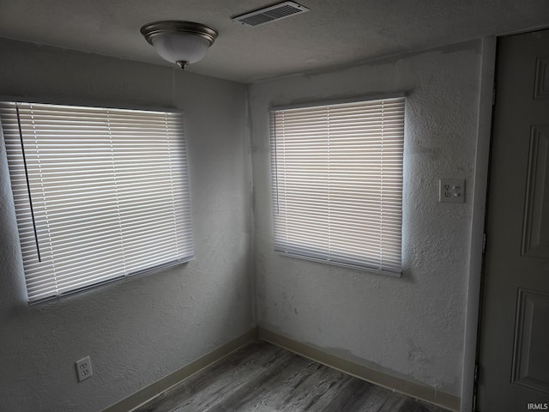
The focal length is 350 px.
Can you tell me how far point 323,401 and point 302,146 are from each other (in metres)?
1.66

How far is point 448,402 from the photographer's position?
6.86 ft

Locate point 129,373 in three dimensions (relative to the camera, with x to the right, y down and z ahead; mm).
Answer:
(-883, 1024, 2154)

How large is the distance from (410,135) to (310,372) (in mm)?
1747

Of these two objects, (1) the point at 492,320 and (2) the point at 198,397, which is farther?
(2) the point at 198,397

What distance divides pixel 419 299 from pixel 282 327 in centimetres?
116

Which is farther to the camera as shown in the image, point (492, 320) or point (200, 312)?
point (200, 312)

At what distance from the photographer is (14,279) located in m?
1.68

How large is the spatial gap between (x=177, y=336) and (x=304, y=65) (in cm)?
197

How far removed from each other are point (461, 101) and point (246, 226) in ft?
5.61

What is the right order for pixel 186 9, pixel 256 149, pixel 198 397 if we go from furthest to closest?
pixel 256 149 → pixel 198 397 → pixel 186 9

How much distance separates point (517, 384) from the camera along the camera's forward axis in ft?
6.15

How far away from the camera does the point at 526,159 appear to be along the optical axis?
1.71 metres

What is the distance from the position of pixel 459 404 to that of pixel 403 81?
1890 millimetres

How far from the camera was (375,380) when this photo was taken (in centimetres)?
237

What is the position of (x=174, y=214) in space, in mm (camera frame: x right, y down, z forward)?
(-654, 53, 2309)

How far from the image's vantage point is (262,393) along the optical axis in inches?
90.8

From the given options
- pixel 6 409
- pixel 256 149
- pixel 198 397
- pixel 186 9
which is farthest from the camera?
pixel 256 149

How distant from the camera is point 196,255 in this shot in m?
2.48

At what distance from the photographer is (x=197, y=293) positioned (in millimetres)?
2510

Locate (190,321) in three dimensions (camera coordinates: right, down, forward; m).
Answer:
(-0.59, 0.81, 2.48)

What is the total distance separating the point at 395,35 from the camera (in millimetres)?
1679
